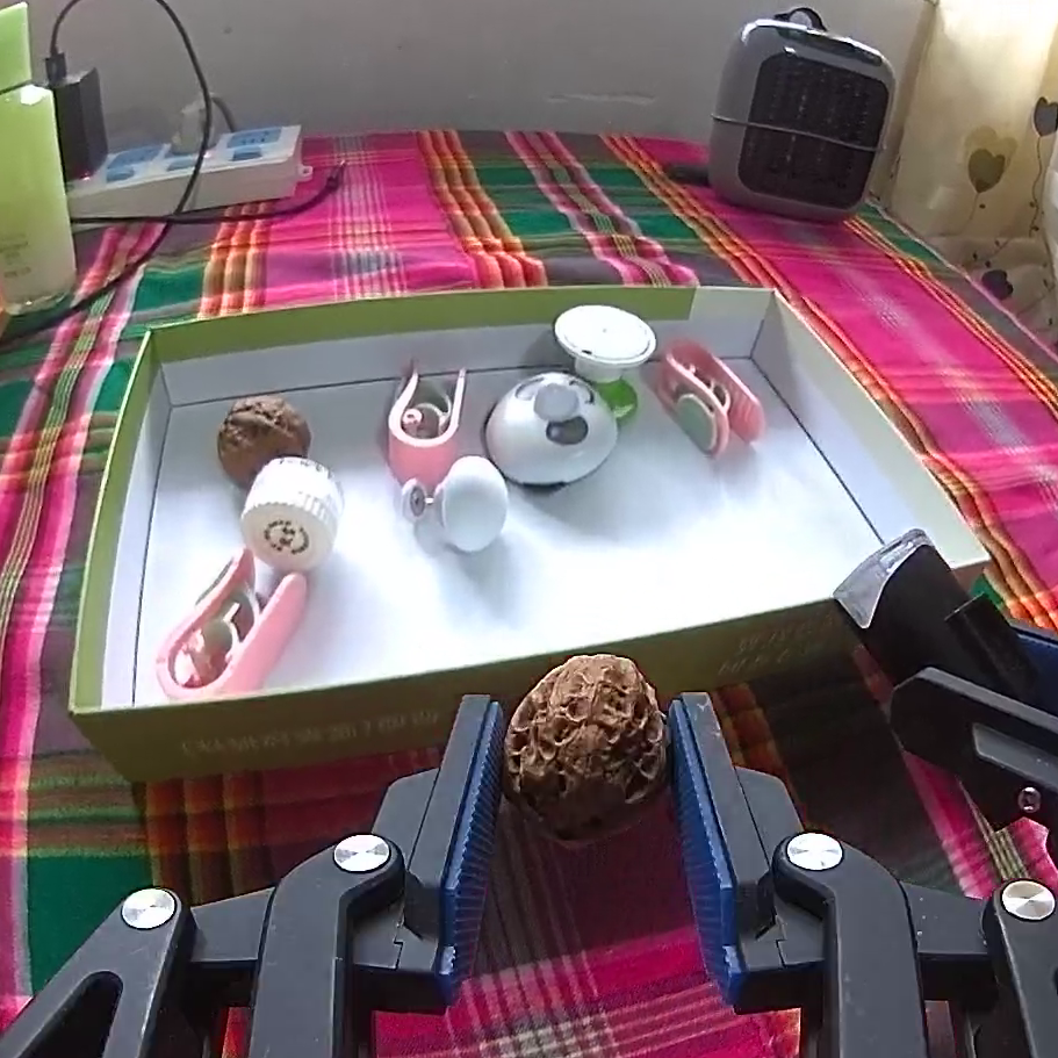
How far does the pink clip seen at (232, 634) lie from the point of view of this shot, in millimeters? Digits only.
158
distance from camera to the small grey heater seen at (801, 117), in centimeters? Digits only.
38.1
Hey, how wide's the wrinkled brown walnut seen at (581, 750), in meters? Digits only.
0.028
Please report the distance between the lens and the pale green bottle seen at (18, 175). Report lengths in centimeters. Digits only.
21.7
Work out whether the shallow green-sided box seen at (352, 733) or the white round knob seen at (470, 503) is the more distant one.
white round knob
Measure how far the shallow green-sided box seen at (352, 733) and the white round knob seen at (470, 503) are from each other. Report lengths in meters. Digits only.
0.072
